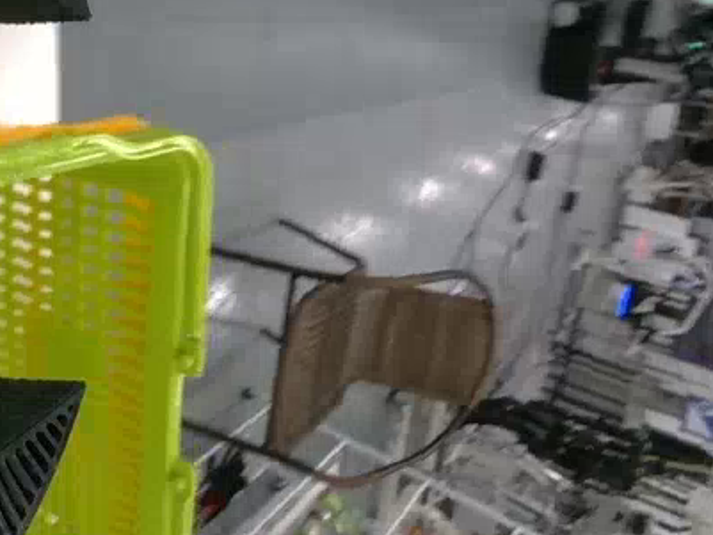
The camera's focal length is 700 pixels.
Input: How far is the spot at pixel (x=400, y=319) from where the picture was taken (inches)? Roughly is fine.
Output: Its depth is about 76 in.
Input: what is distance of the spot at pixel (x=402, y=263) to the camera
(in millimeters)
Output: 3184 mm or so.
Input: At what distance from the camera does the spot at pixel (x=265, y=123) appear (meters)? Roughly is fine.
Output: 1.94 m, roughly.
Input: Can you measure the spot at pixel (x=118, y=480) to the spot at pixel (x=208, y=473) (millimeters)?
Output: My estimate is 1660 mm.
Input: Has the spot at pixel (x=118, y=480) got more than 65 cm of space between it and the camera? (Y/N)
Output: N.
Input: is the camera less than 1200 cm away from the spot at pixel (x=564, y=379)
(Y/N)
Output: Y.
